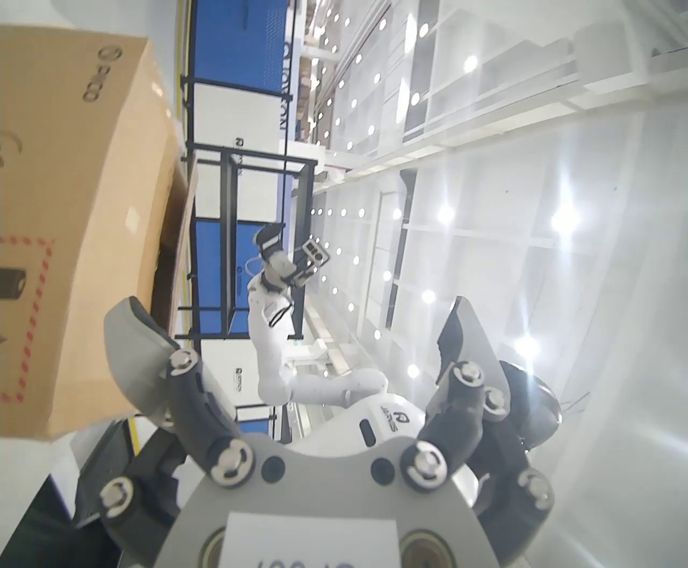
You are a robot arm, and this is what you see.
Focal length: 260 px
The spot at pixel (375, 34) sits 19.1 feet from the camera.
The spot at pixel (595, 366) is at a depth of 10.9 feet.
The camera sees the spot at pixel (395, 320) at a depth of 21.0 feet.
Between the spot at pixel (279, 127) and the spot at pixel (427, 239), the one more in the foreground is the spot at pixel (279, 127).
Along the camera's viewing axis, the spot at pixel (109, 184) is 0.5 feet out.
